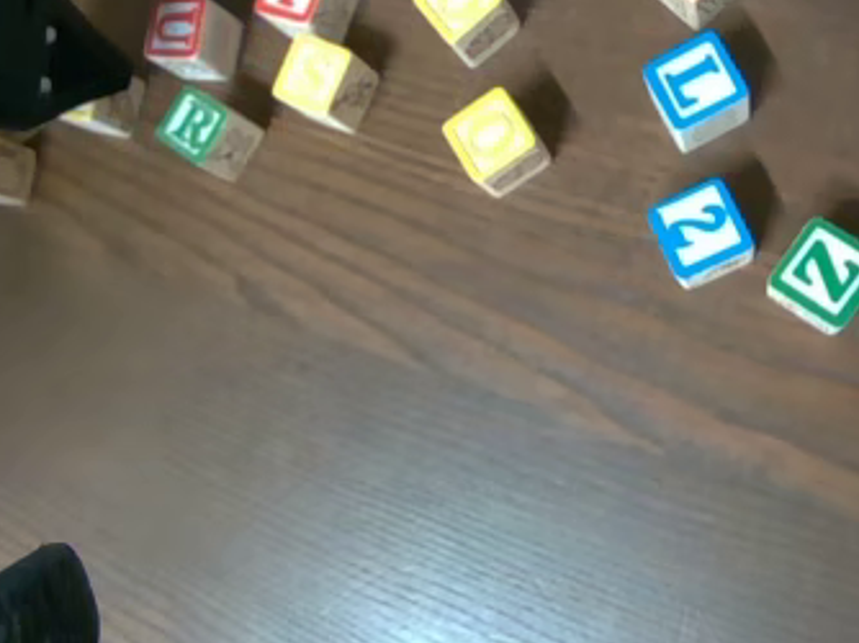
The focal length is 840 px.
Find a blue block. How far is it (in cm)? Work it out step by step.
Location: (695, 222)
Endpoints: (683, 194), (720, 273)
Apparent size = sqrt((720 - 683)^2 + (273 - 194)^2) = 87 px
Actual size ≈ 3.2 cm
Distance = focal length * actual size / apparent size = 840 * 3.2 / 87 = 30.9 cm
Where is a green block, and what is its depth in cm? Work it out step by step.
Location: (829, 273)
Endpoints: (800, 314), (851, 237)
Apparent size = sqrt((851 - 800)^2 + (314 - 237)^2) = 92 px
Actual size ≈ 3.2 cm
Distance = focal length * actual size / apparent size = 840 * 3.2 / 92 = 29.2 cm
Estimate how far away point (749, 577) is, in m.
0.310
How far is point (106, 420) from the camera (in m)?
0.407
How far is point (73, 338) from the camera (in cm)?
41.9
